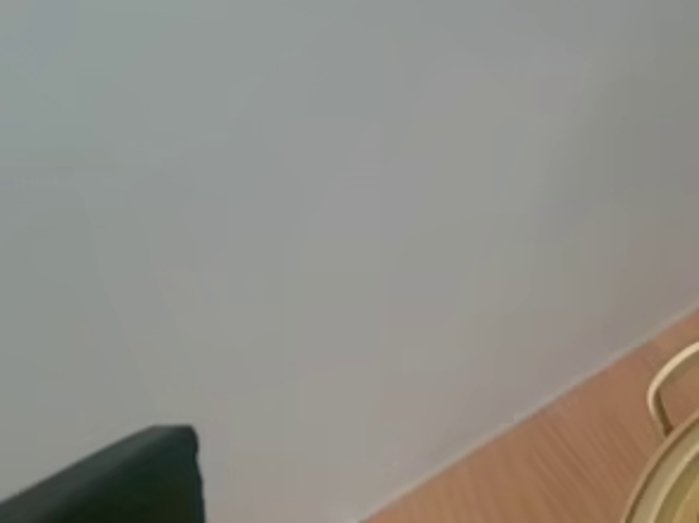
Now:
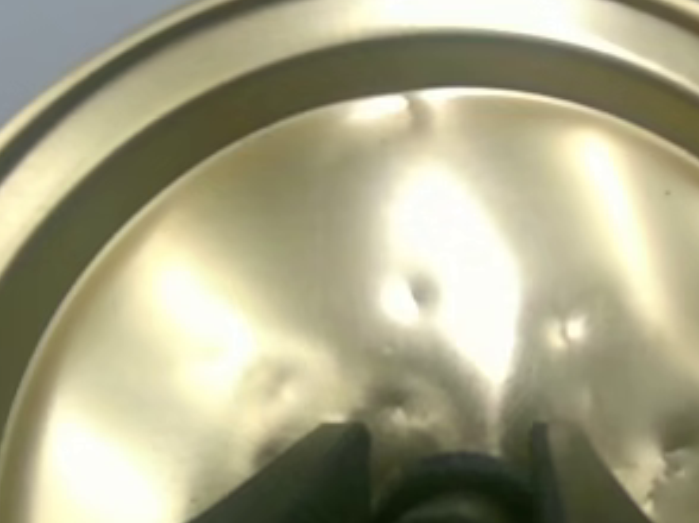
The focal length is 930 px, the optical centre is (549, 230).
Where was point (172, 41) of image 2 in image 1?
moved
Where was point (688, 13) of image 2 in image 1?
moved
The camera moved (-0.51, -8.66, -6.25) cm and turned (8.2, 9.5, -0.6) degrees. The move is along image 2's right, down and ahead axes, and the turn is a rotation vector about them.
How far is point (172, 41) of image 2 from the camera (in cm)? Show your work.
Match in image 1: it moved, so can't triangulate
Depth by eye ≈ 13.7 cm
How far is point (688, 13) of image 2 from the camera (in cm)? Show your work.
Match in image 1: it moved, so can't triangulate
Depth by eye ≈ 13.7 cm
